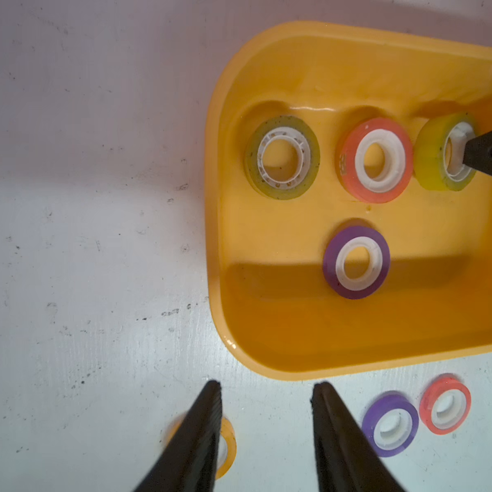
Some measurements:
Give the along-axis distance from the fingertip plane to the purple tape roll at pixel column 359, row 236. Use cm. Round it. Answer in a sentence.
Answer:
The forward offset of the purple tape roll at pixel column 359, row 236 from the gripper's fingertips along the tool axis is 12 cm.
Could you work out how far sideways the hand must move to line up with the purple tape roll at pixel column 359, row 236, in cm? Round it. Answer in a sentence.
Answer:
Seen from the wrist camera, the purple tape roll at pixel column 359, row 236 is offset from the fingertips by 7 cm right.
